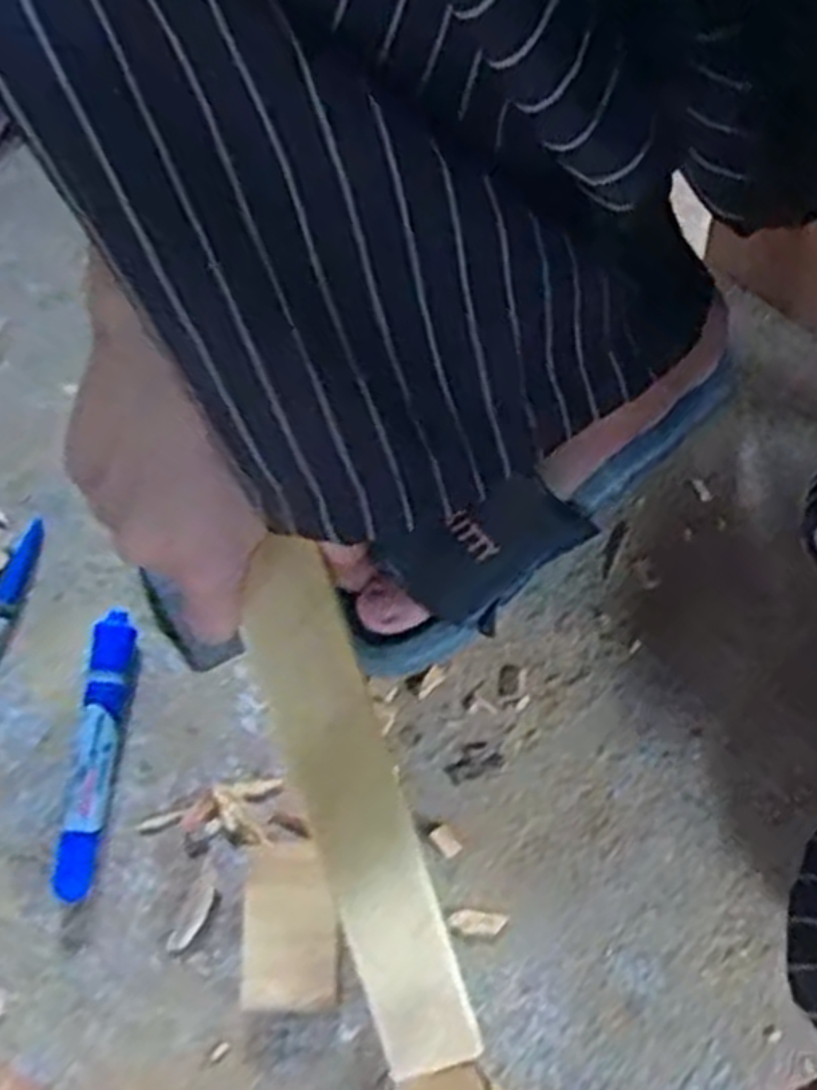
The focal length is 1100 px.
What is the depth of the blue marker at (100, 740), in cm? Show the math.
Edges: (122, 609), (71, 906)
True span across the view ≈ 14.2 cm
Span in pixels = √((122 − 71)² + (906 − 609)²) = 301 px
Distance = focal length × true span / span in pixels = 1100 × 14.2 / 301 = 51.9 cm
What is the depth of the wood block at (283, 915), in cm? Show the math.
Edges: (296, 840), (290, 1013)
True span across the view ≈ 7.8 cm
Span in pixels = √((296 − 290)² + (1013 − 840)²) = 173 px
Distance = focal length × true span / span in pixels = 1100 × 7.8 / 173 = 49.6 cm
